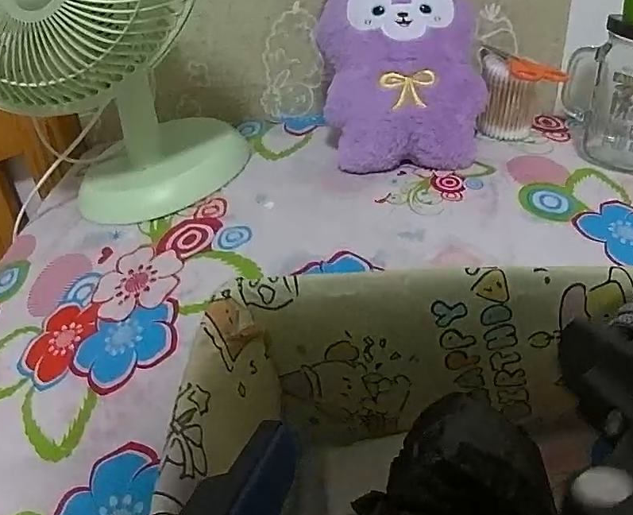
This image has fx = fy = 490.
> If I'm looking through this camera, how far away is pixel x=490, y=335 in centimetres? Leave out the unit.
15.7
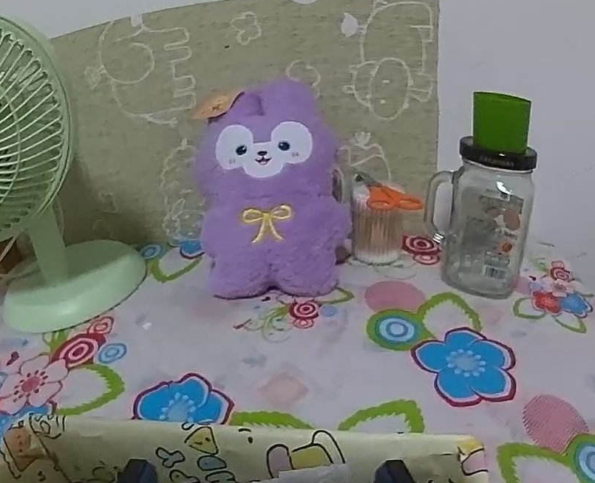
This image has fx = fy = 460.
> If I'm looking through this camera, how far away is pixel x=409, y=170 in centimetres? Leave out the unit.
52.0
